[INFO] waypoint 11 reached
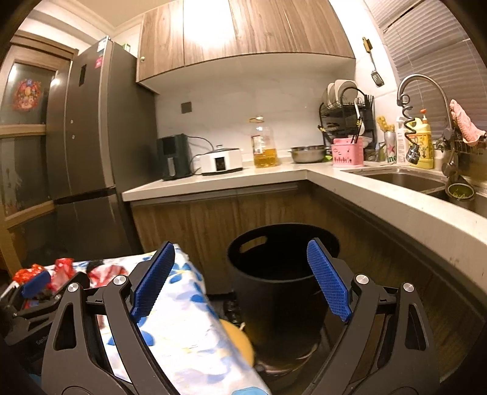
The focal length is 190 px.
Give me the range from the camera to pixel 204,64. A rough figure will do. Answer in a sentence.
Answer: In this image, the depth of pixel 204,64 is roughly 958 millimetres.
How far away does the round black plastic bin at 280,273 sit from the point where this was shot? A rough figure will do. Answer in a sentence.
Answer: Looking through the camera, the round black plastic bin at 280,273 is about 456 millimetres away.
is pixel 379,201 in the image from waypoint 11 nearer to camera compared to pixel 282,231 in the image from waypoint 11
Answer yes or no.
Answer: Yes
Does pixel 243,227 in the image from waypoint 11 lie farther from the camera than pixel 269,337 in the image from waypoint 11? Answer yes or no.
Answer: Yes
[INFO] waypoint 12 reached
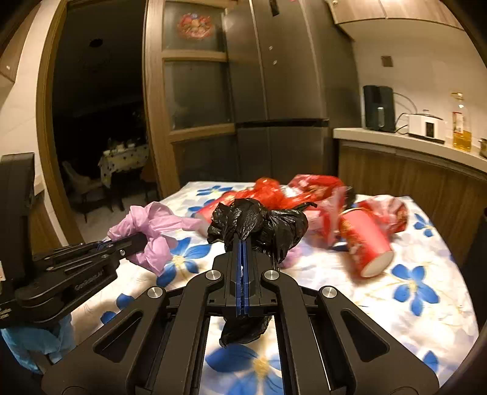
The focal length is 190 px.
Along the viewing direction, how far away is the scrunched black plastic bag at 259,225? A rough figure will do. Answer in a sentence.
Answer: The scrunched black plastic bag at 259,225 lies at roughly 130 millimetres from the camera.
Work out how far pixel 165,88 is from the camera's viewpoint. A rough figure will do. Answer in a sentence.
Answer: As far as I can tell, pixel 165,88 is 1016 millimetres from the camera.
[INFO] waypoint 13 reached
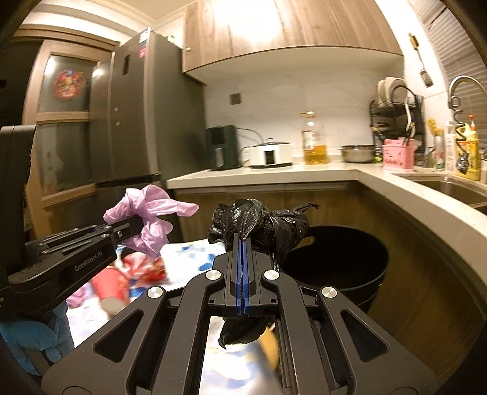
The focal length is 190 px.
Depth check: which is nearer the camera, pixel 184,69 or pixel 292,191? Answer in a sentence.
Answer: Of pixel 292,191 and pixel 184,69, the one nearer the lens is pixel 292,191.
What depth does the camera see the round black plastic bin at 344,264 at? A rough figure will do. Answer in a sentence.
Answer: In this image, the depth of the round black plastic bin at 344,264 is roughly 371 millimetres.
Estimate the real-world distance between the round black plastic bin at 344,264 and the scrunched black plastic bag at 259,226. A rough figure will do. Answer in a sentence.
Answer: The vector from the round black plastic bin at 344,264 to the scrunched black plastic bag at 259,226 has a length of 365 millimetres.
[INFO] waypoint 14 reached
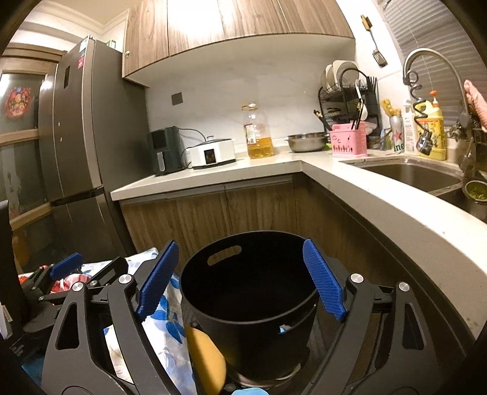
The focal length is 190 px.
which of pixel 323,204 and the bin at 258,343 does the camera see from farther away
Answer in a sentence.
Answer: Of pixel 323,204 and the bin at 258,343, the camera is farther from pixel 323,204.
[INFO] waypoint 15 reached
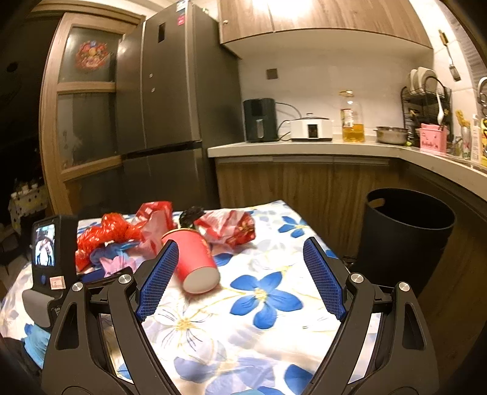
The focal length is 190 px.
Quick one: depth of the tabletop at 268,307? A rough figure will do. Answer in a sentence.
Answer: The camera is separated from the tabletop at 268,307 by 196 millimetres.
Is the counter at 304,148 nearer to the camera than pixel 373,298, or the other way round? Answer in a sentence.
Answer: Looking at pixel 373,298 and the counter at 304,148, the camera sits closer to pixel 373,298.
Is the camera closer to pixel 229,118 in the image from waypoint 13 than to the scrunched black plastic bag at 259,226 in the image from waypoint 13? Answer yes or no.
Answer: No
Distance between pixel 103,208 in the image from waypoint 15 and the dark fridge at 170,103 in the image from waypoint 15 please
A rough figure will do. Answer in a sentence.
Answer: From pixel 103,208 in the image from waypoint 15 to the dark fridge at 170,103 in the image from waypoint 15 it is 916 millimetres.
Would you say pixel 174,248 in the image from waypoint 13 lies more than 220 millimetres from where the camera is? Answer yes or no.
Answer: Yes
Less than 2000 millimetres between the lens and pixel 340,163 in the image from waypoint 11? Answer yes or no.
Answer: Yes
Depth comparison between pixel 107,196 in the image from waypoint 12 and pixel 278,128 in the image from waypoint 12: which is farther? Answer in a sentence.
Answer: Given pixel 107,196 in the image from waypoint 12 and pixel 278,128 in the image from waypoint 12, the farther one from the lens is pixel 107,196 in the image from waypoint 12.
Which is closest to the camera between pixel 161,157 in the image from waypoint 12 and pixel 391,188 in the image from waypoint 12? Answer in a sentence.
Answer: Looking at pixel 161,157 in the image from waypoint 12 and pixel 391,188 in the image from waypoint 12, the camera sits closer to pixel 391,188 in the image from waypoint 12.
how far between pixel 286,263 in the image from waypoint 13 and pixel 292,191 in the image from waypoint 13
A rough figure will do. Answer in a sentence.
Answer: distance from pixel 286,263 in the image from waypoint 13 to pixel 292,191 in the image from waypoint 13 is roughly 484 millimetres
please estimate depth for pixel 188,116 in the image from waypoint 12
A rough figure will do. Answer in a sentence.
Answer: Looking through the camera, pixel 188,116 in the image from waypoint 12 is about 1181 millimetres away.
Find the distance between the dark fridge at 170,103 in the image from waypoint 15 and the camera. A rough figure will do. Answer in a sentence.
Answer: The dark fridge at 170,103 in the image from waypoint 15 lies at roughly 831 millimetres from the camera.
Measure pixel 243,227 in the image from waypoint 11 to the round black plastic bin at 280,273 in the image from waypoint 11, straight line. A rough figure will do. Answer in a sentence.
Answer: The 3D distance between pixel 243,227 in the image from waypoint 11 and the round black plastic bin at 280,273 in the image from waypoint 11 comes to 459 millimetres.
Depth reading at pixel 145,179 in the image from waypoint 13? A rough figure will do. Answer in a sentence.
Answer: Seen from the camera, pixel 145,179 in the image from waypoint 13 lies at a depth of 897 millimetres.
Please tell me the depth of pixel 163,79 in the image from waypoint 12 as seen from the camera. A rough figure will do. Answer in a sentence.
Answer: From where the picture was taken, pixel 163,79 in the image from waypoint 12 is about 954 millimetres away.
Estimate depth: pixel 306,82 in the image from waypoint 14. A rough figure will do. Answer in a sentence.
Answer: The picture puts pixel 306,82 in the image from waypoint 14 at a depth of 1112 millimetres.
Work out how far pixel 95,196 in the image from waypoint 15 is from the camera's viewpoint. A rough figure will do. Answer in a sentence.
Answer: The z-distance from the camera to pixel 95,196 in the image from waypoint 15 is 1026 millimetres.
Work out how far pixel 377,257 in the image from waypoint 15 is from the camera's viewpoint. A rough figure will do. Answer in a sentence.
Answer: Pixel 377,257 in the image from waypoint 15 lies at roughly 251 millimetres from the camera.
